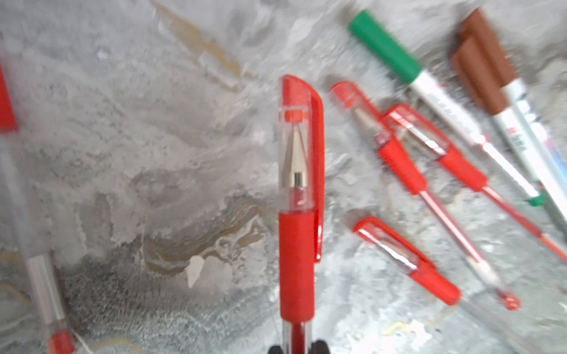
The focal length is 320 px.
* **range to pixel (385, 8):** 16.7 centimetres
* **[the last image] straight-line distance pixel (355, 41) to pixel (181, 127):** 9.6 centimetres
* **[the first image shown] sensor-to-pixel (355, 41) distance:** 16.2 centimetres
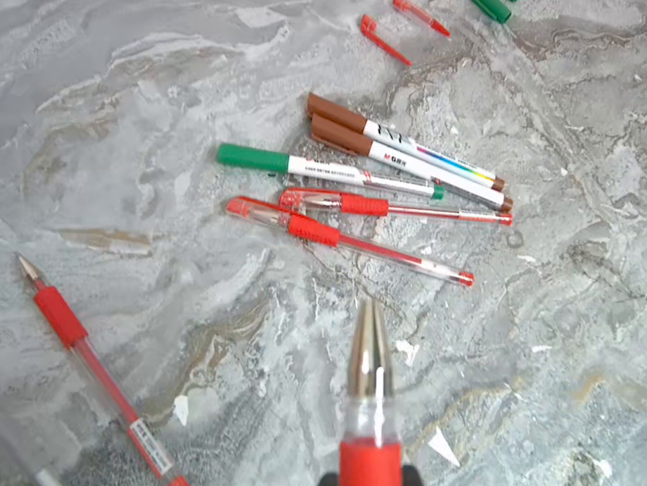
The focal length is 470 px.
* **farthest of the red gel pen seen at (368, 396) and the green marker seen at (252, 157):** the green marker
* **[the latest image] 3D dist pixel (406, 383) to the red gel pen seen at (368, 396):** 18.2 centimetres
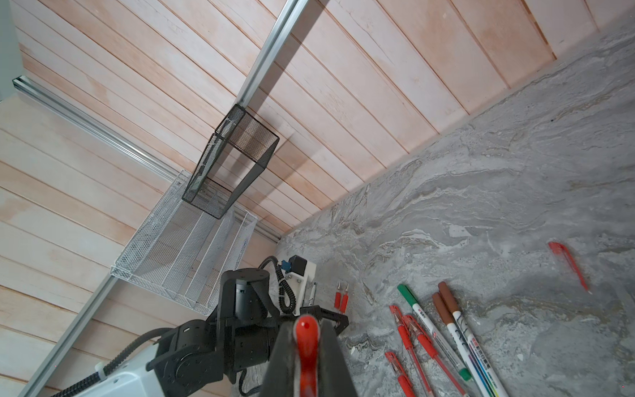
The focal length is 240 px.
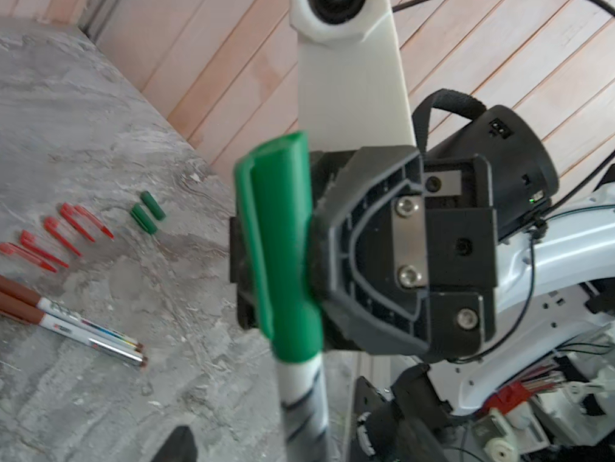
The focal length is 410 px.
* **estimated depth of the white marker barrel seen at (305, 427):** 8.7 centimetres
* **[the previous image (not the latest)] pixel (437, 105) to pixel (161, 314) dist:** 90.3 centimetres
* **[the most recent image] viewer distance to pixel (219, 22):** 73.4 centimetres
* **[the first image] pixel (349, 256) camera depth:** 15.6 centimetres
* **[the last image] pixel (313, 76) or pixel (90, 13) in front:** pixel (313, 76)
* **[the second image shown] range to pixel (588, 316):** 28.7 centimetres
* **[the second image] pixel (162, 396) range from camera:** 23.9 centimetres
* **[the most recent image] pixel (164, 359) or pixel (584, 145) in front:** pixel (164, 359)
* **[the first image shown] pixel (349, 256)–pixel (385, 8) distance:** 12.3 centimetres
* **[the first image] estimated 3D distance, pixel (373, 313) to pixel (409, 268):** 2.8 centimetres
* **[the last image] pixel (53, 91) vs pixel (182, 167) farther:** pixel (182, 167)
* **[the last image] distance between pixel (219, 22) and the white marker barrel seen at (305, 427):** 77.7 centimetres
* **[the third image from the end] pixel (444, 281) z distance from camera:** 28.3 centimetres
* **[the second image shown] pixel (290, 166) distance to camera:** 28.9 centimetres
